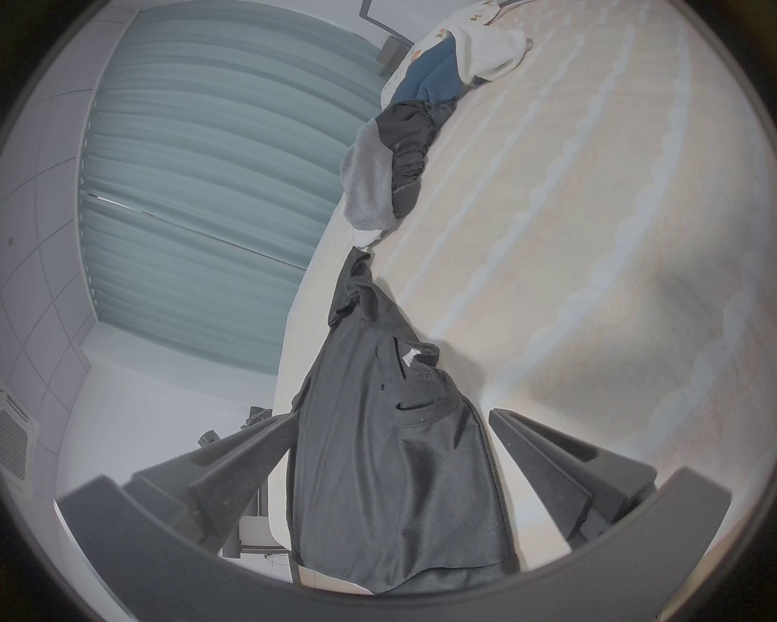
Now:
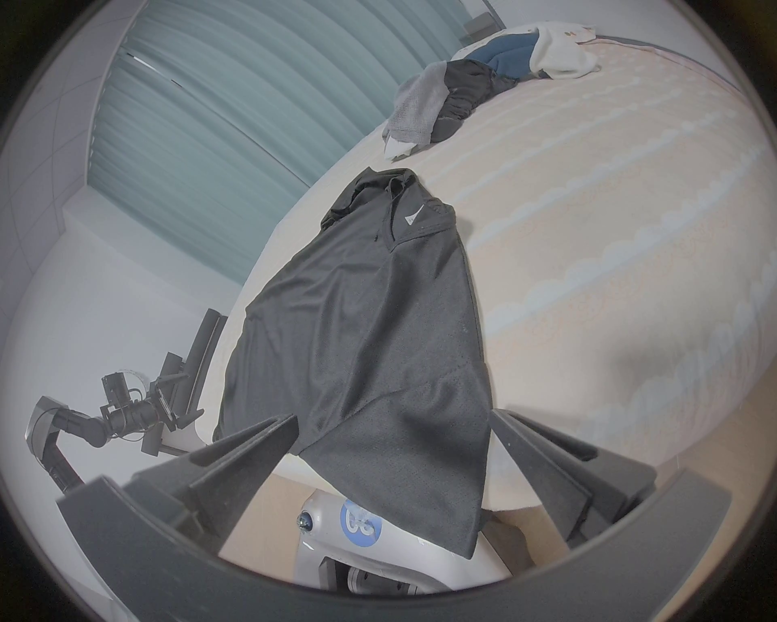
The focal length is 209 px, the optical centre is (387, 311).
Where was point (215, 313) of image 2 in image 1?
[258, 409]
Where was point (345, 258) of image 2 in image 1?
[358, 397]
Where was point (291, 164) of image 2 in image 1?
[280, 254]
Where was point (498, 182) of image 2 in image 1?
[496, 290]
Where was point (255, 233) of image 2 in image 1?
[272, 326]
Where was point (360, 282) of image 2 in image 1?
[381, 439]
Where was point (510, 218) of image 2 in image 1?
[527, 362]
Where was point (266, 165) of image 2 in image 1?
[258, 263]
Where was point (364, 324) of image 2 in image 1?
[399, 495]
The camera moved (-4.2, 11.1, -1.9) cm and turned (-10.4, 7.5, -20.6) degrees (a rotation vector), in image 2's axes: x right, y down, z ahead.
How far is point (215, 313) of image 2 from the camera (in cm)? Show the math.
Same point in image 1: (258, 409)
Lens distortion: too large to triangulate
Depth: about 199.9 cm
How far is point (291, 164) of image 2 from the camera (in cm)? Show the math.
Same point in image 1: (280, 254)
Lens distortion: too large to triangulate
Depth: about 132.3 cm
